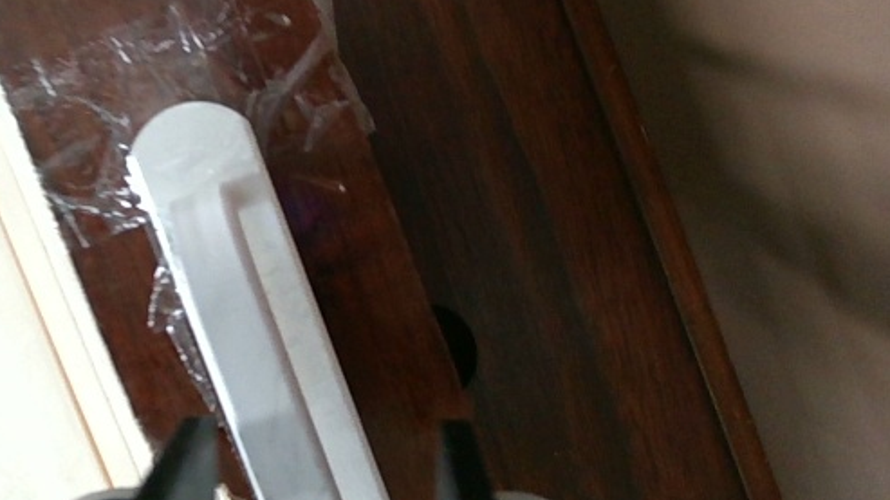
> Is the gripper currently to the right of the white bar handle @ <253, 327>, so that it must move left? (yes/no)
yes
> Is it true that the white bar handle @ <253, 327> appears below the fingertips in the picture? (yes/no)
no
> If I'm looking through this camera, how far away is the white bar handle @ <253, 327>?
roughly 15.8 cm
